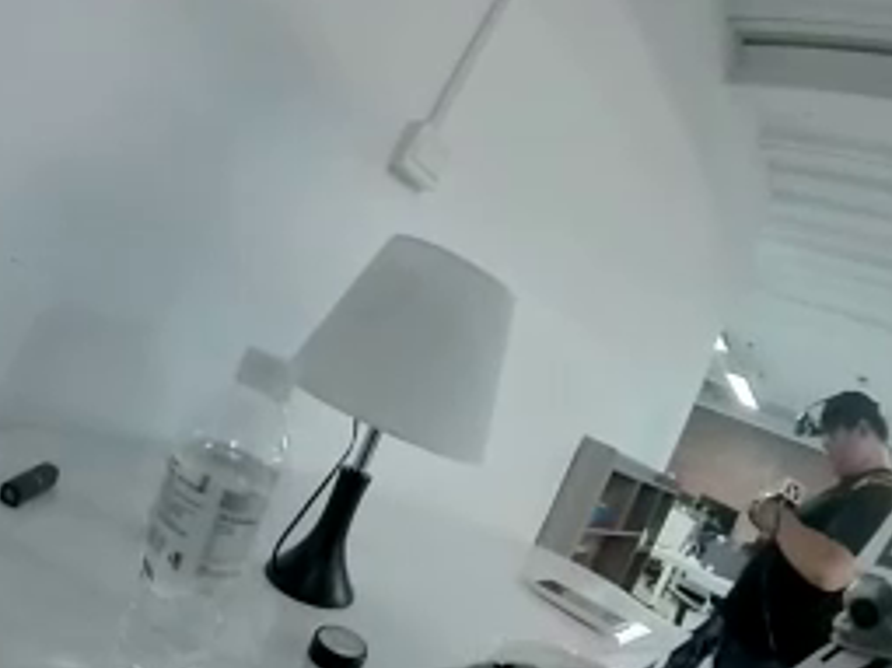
1. Would you mind estimating how wide the lamp shade near x=411, y=351 is?
Options: 16 centimeters | 9 centimeters | 5 centimeters | 30 centimeters
16 centimeters
2. What is the depth value of the lamp shade near x=411, y=351?
Options: 44 centimeters | 22 centimeters | 11 centimeters | 5 centimeters
44 centimeters
